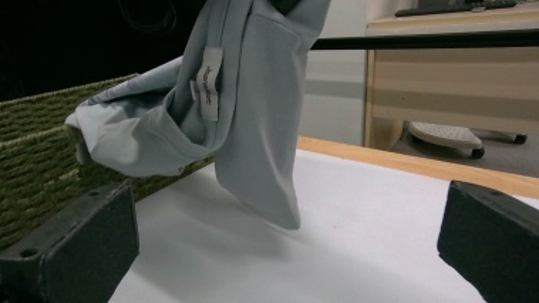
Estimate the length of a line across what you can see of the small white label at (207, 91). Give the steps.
Real size ≈ 5.0 cm
Edges: (206, 118), (211, 47)
Size in the image = √((211 − 206)² + (118 − 47)²) = 71 px
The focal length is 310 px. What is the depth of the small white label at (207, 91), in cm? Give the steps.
Depth = focal length × real size ÷ size in the image = 310 × 5.0 ÷ 71 = 21.8 cm
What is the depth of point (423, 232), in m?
0.295
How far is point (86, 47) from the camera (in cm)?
115.4
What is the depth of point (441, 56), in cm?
122.1
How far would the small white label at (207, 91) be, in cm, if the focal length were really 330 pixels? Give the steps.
Depth = focal length × real size ÷ size in the image = 330 × 5.0 ÷ 71 = 23.2 cm
